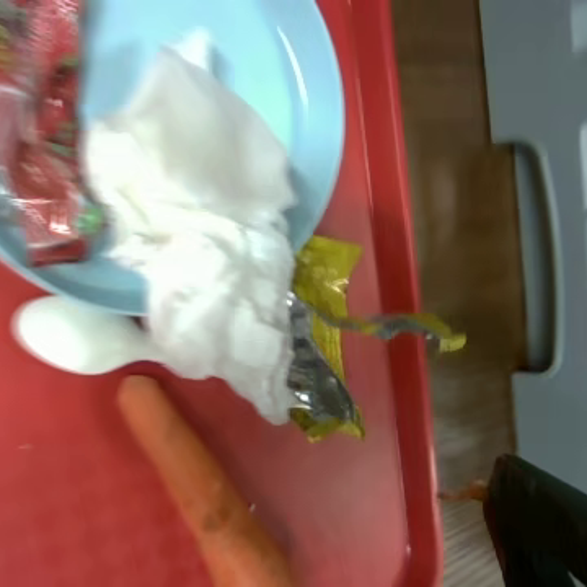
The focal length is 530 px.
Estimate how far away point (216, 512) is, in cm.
23.3
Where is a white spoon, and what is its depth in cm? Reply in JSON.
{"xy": [88, 341], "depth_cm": 22.7}
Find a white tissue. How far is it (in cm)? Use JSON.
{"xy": [186, 154], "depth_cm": 19.8}
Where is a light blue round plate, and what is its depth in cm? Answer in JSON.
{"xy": [276, 56], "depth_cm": 25.9}
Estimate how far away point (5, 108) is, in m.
0.186
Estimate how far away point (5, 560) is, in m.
0.227
